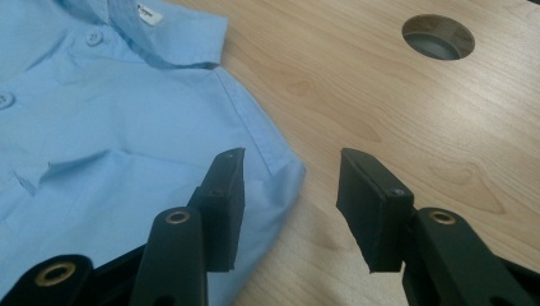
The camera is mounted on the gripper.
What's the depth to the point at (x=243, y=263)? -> 0.11m
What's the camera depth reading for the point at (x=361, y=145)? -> 0.15m
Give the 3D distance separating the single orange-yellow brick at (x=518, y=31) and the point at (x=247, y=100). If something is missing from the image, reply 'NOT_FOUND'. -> NOT_FOUND
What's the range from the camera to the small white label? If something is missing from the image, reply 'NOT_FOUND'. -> 0.20m
